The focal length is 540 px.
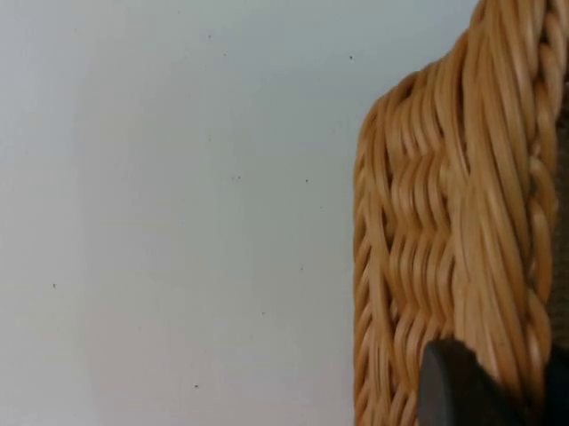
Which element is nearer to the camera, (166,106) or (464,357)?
(464,357)

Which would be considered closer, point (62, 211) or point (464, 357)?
point (464, 357)

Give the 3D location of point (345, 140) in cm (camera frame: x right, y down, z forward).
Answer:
(2.7, -3.9, 26.0)

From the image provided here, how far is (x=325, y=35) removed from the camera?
0.263m

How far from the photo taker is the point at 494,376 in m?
0.105

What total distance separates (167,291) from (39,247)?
0.172 feet

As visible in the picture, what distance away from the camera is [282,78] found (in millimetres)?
254

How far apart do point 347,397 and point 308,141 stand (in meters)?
0.120

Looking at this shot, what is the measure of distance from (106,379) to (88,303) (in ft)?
0.103

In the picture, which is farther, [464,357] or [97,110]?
[97,110]

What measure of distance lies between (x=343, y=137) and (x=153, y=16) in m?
0.100

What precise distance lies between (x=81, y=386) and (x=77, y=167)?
0.087 meters

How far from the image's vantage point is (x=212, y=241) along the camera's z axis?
23.8 centimetres

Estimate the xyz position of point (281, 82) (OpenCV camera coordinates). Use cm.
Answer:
(-0.3, -6.6, 25.4)

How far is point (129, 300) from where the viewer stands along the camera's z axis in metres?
0.225

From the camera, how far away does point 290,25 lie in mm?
258

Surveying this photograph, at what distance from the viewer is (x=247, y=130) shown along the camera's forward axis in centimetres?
24.7

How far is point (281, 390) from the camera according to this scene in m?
0.243

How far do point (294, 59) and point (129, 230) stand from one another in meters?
0.110

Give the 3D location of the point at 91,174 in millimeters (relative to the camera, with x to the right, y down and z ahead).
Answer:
(-80, -20, 223)

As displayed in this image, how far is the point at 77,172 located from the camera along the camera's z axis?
0.221 meters
